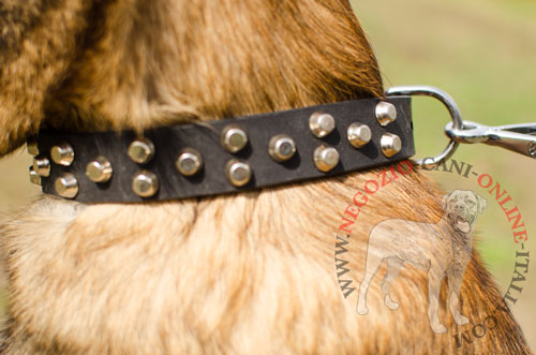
The metal d-ring has a width of 1.7 in.
A grasp on the studded collar at <224, 151> requires a jaw opening of about 1.4 in.
Of the studded collar at <224, 151> and the metal d-ring, the camera is farther from the metal d-ring.
